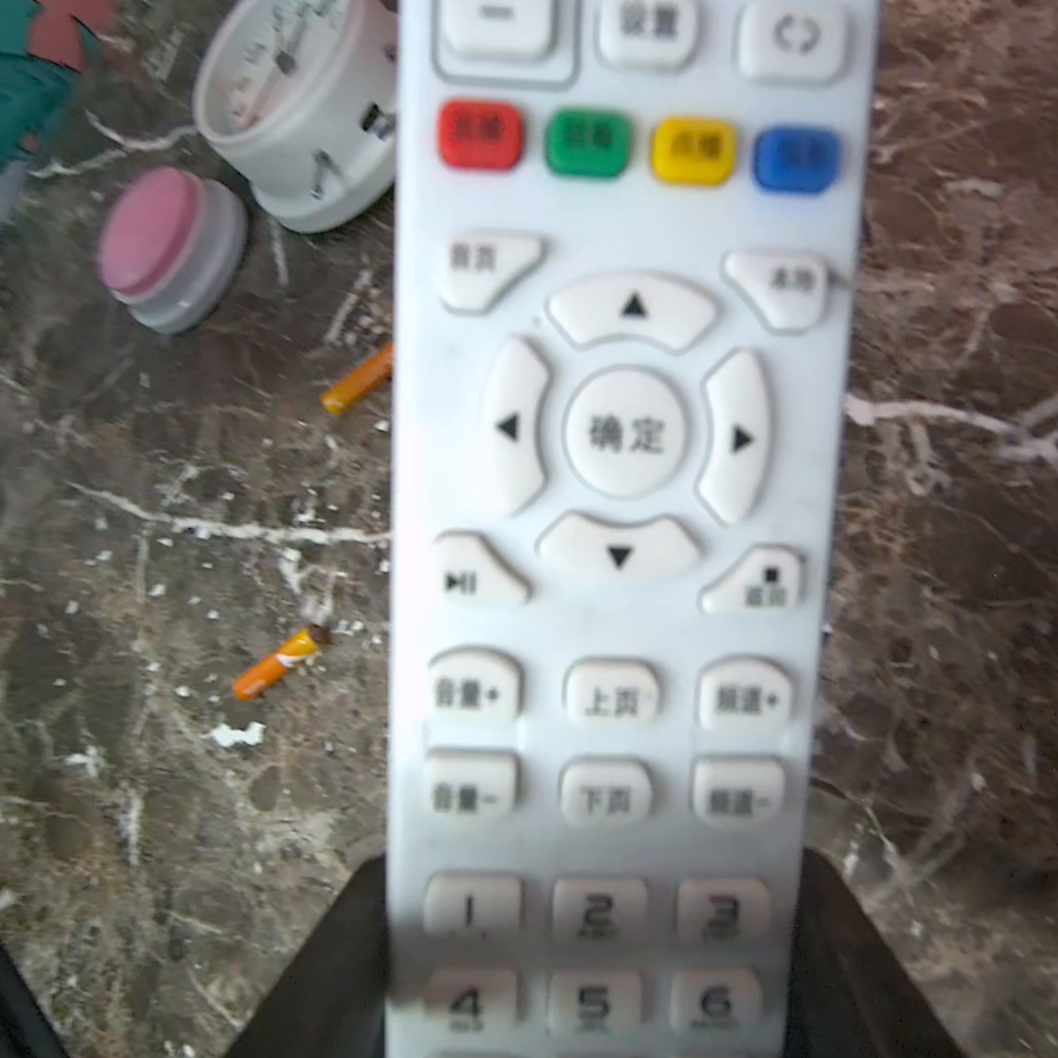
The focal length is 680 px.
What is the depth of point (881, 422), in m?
0.20
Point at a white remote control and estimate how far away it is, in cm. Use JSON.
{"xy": [639, 21], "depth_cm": 6.5}
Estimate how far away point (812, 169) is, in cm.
6.7
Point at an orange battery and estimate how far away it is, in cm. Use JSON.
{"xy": [309, 638], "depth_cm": 27.0}
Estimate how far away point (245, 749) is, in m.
0.28
